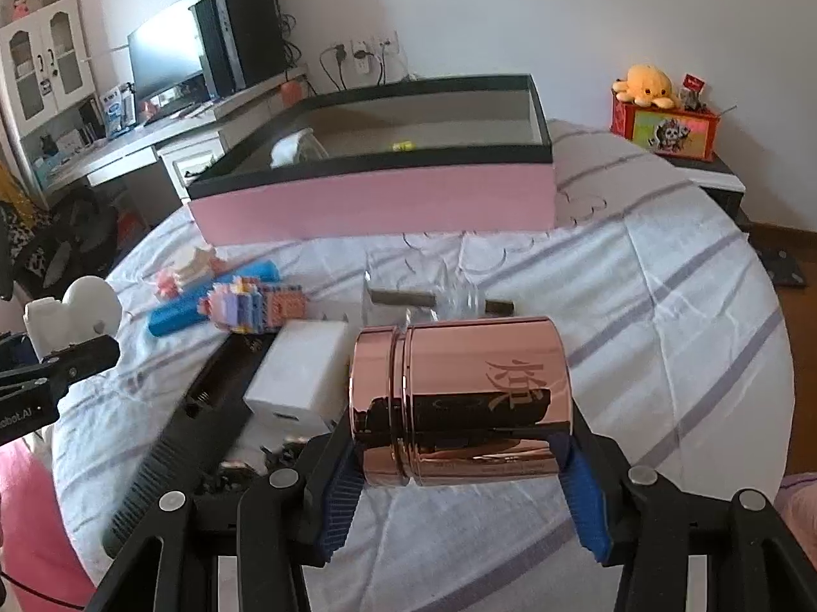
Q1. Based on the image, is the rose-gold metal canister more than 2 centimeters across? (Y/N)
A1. Y

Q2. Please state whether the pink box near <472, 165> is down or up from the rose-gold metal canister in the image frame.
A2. Up

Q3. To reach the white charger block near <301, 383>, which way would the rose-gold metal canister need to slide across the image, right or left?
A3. Left

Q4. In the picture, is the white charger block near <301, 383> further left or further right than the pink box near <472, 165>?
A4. Left

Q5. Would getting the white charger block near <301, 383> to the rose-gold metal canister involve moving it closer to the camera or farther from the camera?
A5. Closer

